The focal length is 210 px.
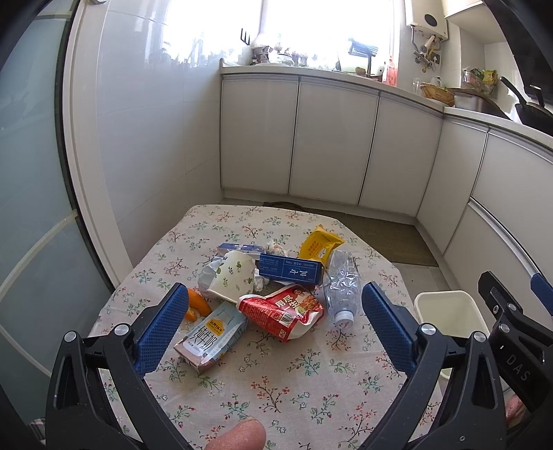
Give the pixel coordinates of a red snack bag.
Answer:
(283, 309)

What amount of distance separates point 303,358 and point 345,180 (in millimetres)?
985

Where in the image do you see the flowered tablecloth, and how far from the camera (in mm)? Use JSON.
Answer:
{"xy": [276, 391], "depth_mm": 233}

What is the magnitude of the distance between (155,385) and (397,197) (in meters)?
1.300

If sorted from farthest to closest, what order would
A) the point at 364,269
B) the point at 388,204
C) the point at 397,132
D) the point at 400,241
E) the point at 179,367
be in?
1. the point at 388,204
2. the point at 400,241
3. the point at 397,132
4. the point at 364,269
5. the point at 179,367

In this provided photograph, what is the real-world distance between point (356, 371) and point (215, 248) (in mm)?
388

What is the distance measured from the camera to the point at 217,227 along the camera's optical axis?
553 millimetres

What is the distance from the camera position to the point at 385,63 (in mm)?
1105

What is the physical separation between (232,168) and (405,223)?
110.7cm

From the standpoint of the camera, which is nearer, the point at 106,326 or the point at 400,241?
the point at 106,326

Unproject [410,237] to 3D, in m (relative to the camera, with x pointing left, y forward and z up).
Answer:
(-0.786, 1.069, -0.063)

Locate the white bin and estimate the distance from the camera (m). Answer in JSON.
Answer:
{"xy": [449, 311], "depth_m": 0.398}

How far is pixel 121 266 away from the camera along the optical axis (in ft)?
1.235

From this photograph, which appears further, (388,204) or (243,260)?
(388,204)

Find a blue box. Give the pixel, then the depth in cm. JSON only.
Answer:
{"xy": [290, 270], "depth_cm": 36.2}

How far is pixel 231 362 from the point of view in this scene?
267 mm

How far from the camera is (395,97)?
0.799 m

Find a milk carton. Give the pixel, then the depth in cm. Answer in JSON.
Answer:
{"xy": [211, 337], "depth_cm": 27.7}

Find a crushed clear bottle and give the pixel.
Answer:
[342, 287]

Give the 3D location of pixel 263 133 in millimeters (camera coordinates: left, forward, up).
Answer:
(66, 1023, 479)

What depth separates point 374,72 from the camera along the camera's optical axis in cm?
107.3

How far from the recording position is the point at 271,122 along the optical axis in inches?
38.81

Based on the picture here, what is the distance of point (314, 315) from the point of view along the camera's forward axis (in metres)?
0.305
